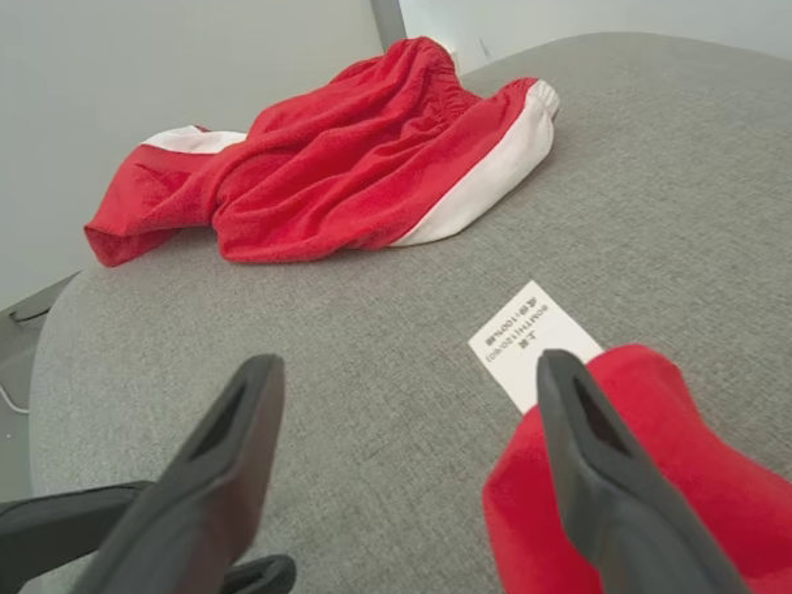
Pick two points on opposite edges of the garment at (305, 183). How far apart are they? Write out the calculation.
Physical span: about 27.8 cm
Opposite edges: (101, 261), (553, 90)
Span in pixels = sqrt((553 - 101)^2 + (261 - 90)^2) = 483 px
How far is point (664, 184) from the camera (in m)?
0.277
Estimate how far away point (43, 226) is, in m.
0.945
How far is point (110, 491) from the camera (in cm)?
18.5
